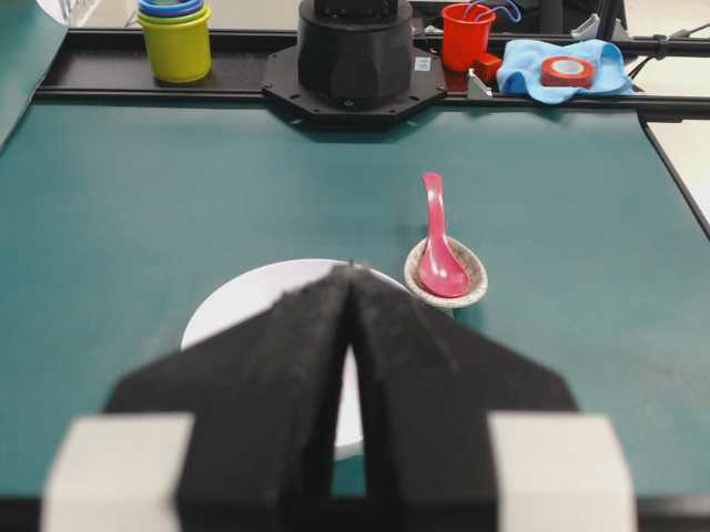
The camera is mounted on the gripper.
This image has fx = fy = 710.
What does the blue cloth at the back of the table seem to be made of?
Soft fabric
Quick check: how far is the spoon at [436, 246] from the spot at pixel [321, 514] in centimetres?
51 cm
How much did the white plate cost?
I can't tell the plate's price from a photo.
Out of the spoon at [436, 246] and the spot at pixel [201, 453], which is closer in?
the spot at pixel [201, 453]
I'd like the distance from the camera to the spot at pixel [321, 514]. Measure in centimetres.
7 cm
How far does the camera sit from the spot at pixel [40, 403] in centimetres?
47 cm
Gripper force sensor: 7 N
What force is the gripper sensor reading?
The gripper force sensor reads 7 N.
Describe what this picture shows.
A dark gripper reaches over a green table with a white plate and a small bowl holding a pink spoon, while a black robot base, cups and a blue cloth sit along the far edge.
